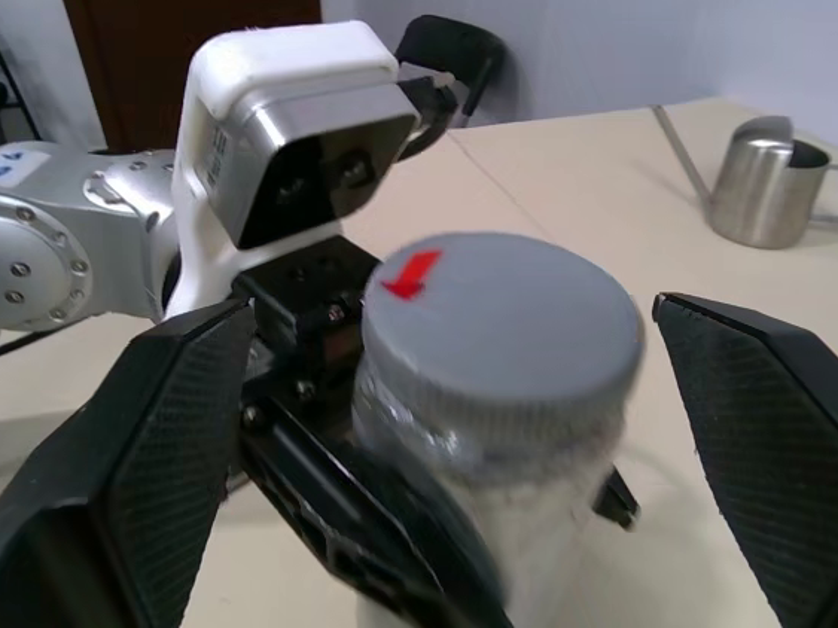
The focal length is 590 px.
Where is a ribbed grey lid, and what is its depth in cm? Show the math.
Pixel: (515, 345)
Opposite edges: (363, 339), (640, 339)
Size in the image = 640 - 363 = 277 px
Real size ≈ 4.7 cm
Distance from the camera = focal length · real size / size in the image = 590 · 4.7 / 277 = 10.0 cm
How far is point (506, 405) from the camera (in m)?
0.087
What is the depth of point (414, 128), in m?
0.137
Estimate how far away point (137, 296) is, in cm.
21.1
